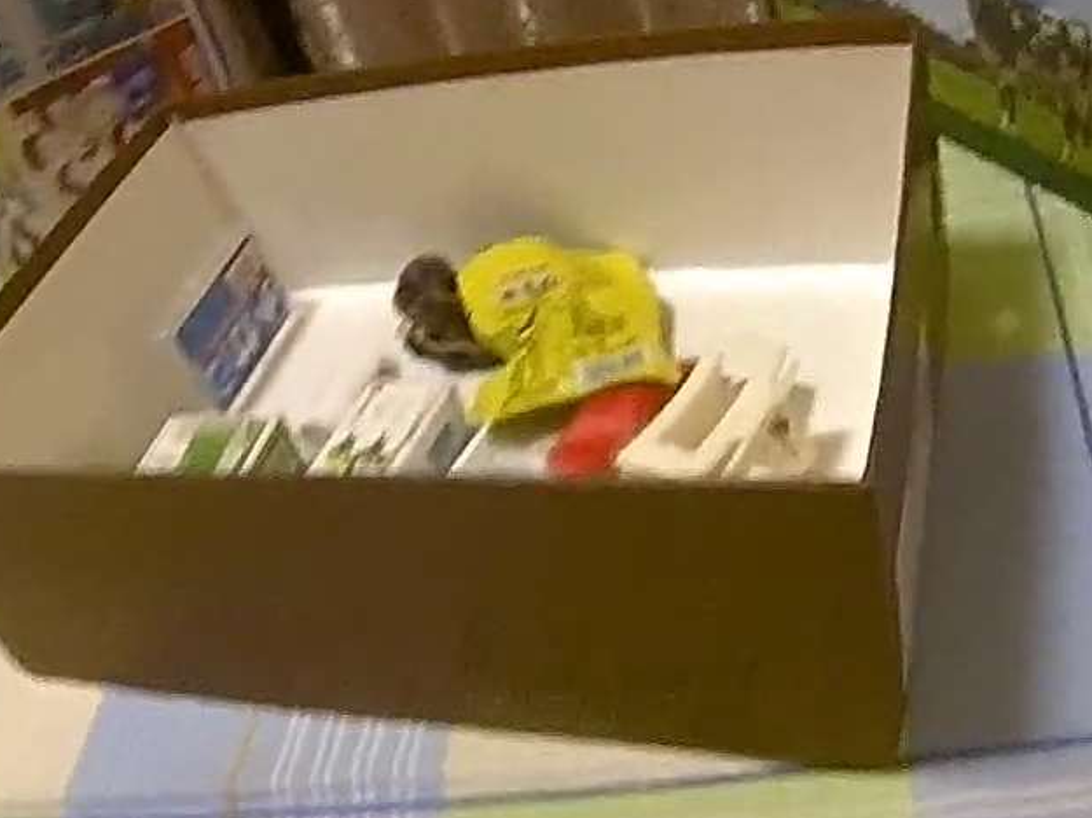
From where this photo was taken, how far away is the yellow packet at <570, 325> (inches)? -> The depth is 20.1 inches.
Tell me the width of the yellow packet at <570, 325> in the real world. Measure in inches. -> Best guess: 3.0 inches.
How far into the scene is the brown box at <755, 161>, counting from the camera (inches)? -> 19.6 inches or so.
